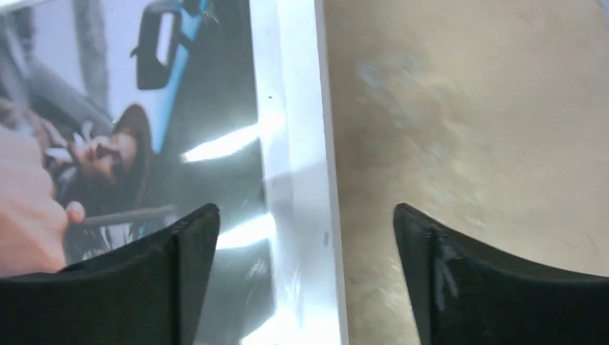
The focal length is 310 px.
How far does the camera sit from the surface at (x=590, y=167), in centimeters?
Around 20.5 cm.
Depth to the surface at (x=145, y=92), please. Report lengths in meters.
0.238 m.
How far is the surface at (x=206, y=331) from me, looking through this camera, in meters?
Maybe 0.243 m.
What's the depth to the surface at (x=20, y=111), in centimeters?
Somewhere near 25.2 cm.
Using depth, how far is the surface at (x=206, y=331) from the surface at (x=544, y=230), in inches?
roughly 10.2 in
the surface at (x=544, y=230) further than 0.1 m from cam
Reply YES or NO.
YES
